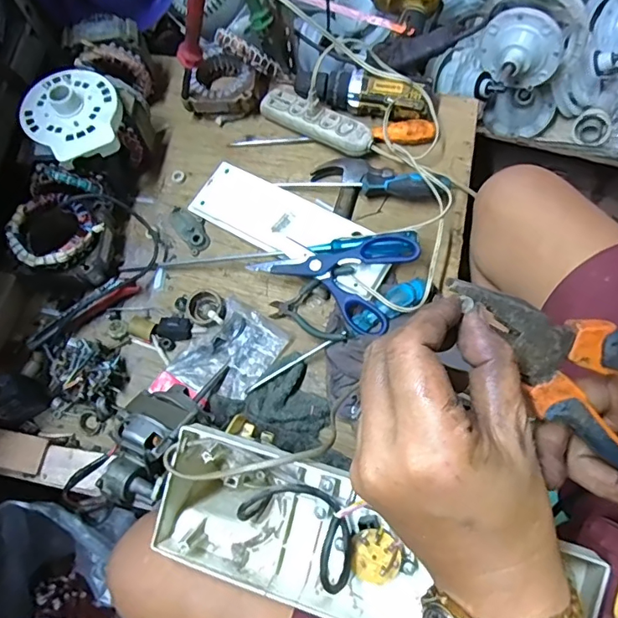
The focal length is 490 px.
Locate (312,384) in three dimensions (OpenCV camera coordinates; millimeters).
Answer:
(5, 92, 591)

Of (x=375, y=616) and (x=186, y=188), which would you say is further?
(x=186, y=188)

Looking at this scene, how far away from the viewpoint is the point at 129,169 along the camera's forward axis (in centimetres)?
66.4

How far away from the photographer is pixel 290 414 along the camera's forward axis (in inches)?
21.97

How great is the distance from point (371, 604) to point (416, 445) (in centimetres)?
24.0

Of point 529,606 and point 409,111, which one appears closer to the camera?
point 529,606

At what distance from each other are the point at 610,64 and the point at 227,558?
95.3cm

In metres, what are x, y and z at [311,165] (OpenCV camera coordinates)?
(0.003, -0.207, 0.702)

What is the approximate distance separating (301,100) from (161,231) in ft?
0.89

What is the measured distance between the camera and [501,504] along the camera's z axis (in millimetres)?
173

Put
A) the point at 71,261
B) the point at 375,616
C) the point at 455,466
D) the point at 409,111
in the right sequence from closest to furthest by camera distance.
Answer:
1. the point at 455,466
2. the point at 375,616
3. the point at 71,261
4. the point at 409,111

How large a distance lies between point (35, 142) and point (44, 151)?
1.5 centimetres

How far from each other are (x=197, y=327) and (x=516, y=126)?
2.230ft

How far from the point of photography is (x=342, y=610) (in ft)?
1.11

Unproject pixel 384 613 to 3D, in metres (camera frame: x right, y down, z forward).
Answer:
(0.053, 0.212, 0.340)

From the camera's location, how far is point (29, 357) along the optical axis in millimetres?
594

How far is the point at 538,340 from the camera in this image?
225 millimetres

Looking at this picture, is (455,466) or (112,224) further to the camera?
(112,224)

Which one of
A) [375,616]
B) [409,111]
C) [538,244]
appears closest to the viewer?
[375,616]

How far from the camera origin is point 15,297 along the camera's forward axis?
2.012 ft

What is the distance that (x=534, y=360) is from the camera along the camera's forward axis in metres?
0.23

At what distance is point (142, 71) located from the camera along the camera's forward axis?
0.69 meters

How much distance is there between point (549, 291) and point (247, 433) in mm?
333
